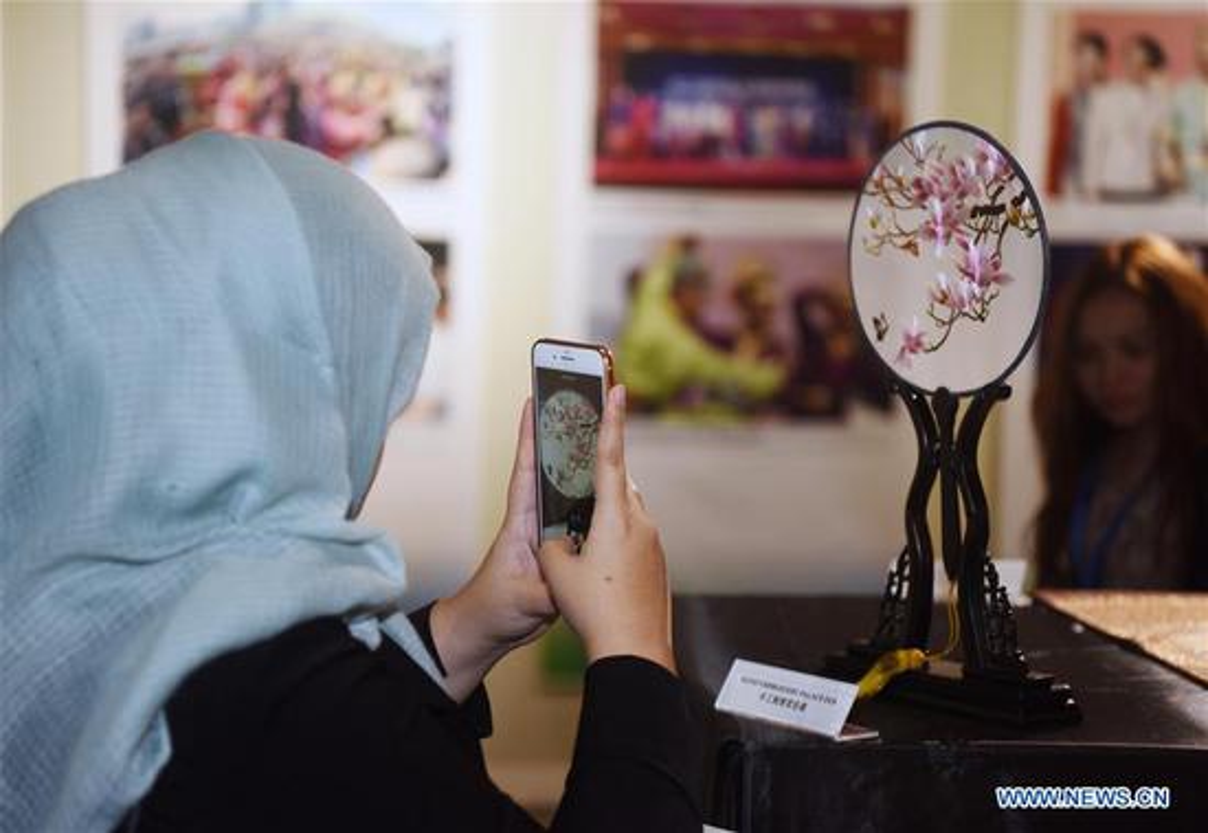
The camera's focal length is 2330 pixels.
camera to the smartphone distance pls
[A] 0.80 m [B] 1.62 m
Answer: B
need distance the lanyard seen at <1108, 535> to the smartphone seen at <567, 434>
[A] 2.74 m [B] 1.25 m [C] 1.85 m [D] 0.84 m
Answer: B
how far between the white label card seen at <787, 697> and the point at <1143, 51>
[A] 2.93 m [B] 2.08 m
Answer: B
